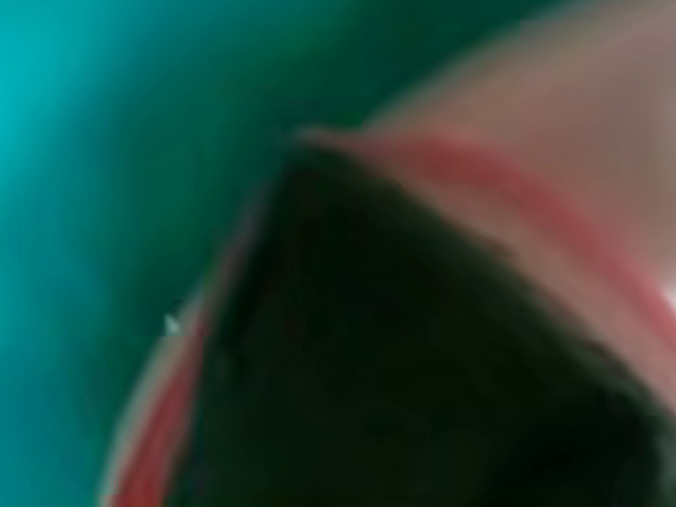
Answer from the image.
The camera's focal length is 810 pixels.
Is it more than 200 mm from the camera to pixel 21,149? nope
From pixel 35,97, how far is pixel 137,152 (millimetres)? 16 mm
Camera-to-pixel 261,80 range (millimetres)? 100 mm
Find the distance between pixel 137,152 and the camera. In millimetres, please. 105 mm
Tell me the distance from the camera to pixel 518,174. In millimetres, please. 97 mm
